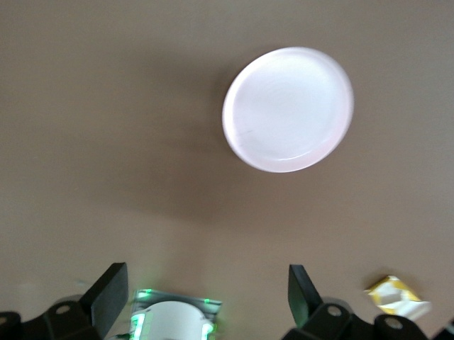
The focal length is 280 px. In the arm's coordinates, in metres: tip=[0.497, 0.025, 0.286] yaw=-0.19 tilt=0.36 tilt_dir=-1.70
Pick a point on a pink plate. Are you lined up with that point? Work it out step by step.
Pink plate: pixel (287, 110)
Going straight down, the gripper lands at: (214, 124)
Gap right in the picture ≈ 0.109 m
Gap up in the picture ≈ 0.021 m
Picture right, in the arm's axes = (cos(yaw), sin(yaw)) = (cos(-0.19), sin(-0.19)) = (0.982, -0.189)
Picture up, in the arm's axes = (-sin(yaw), cos(yaw)) = (0.189, 0.982)
Move = gap right × picture right + gap up × picture up = 0.109 × (0.982, -0.189) + 0.021 × (0.189, 0.982) = (0.111, 0.000) m
Target = tip + move = (0.497, 0.025) + (0.111, 0.000) = (0.608, 0.025) m
Distance to move = √(0.111² + 0.000²) = 0.111 m
Lined up (within 0.02 m)? 0.111 ≥ 0.02, so no
